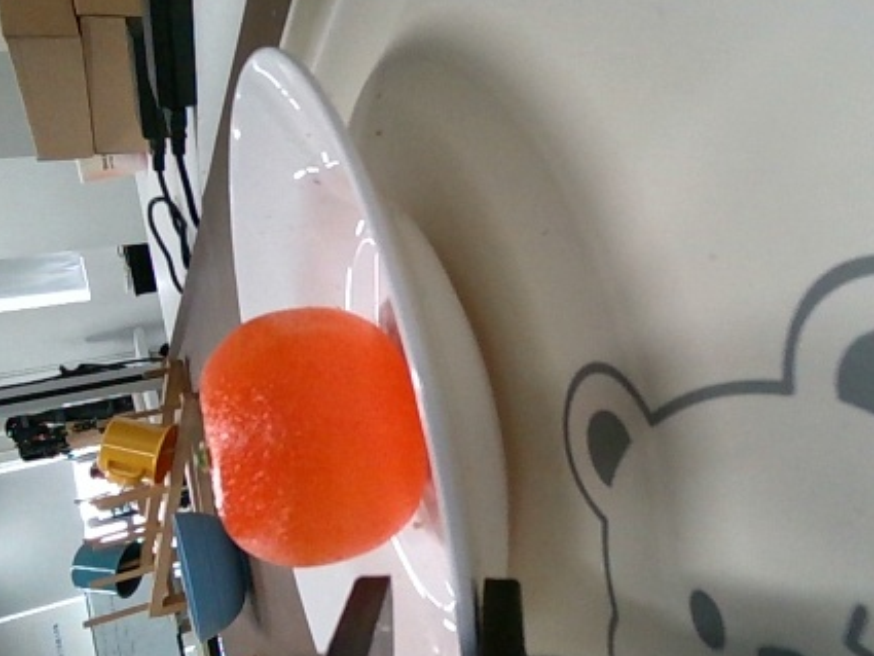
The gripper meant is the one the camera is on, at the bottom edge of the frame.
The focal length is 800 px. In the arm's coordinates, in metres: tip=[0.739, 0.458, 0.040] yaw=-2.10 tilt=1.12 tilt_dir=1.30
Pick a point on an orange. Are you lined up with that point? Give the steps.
Orange: pixel (309, 406)
Going straight down, the gripper lands at: (593, 574)
Gap right in the image: about -0.067 m
Gap up in the image: about 0.025 m
Image right, in the arm's axes = (cos(yaw), sin(yaw)) = (cos(-2.10), sin(-2.10)) = (-0.505, -0.863)
Image up, in the arm's axes = (-sin(yaw), cos(yaw)) = (0.863, -0.505)
Move = gap right * image right + gap up * image up = -0.067 * (-0.505, -0.863) + 0.025 * (0.863, -0.505) = (0.055, 0.045) m
New position = tip + move = (0.739, 0.458) + (0.055, 0.045) = (0.794, 0.503) m
Length of the move = sqrt(0.055^2 + 0.045^2) = 0.071 m
Lined up (within 0.02 m)? 0.071 >= 0.02, so no
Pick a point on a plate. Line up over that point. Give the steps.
Plate: pixel (317, 237)
Going straight down, the gripper lands at: (593, 574)
Gap right in the image: about -0.134 m
Gap up in the image: about 0.054 m
Image right, in the arm's axes = (cos(yaw), sin(yaw)) = (cos(-2.10), sin(-2.10)) = (-0.505, -0.863)
Image up, in the arm's axes = (-sin(yaw), cos(yaw)) = (0.863, -0.505)
Move = gap right * image right + gap up * image up = -0.134 * (-0.505, -0.863) + 0.054 * (0.863, -0.505) = (0.114, 0.088) m
New position = tip + move = (0.739, 0.458) + (0.114, 0.088) = (0.853, 0.546) m
Length of the move = sqrt(0.114^2 + 0.088^2) = 0.144 m
Lined up already (within 0.02 m)? 0.144 >= 0.02, so no
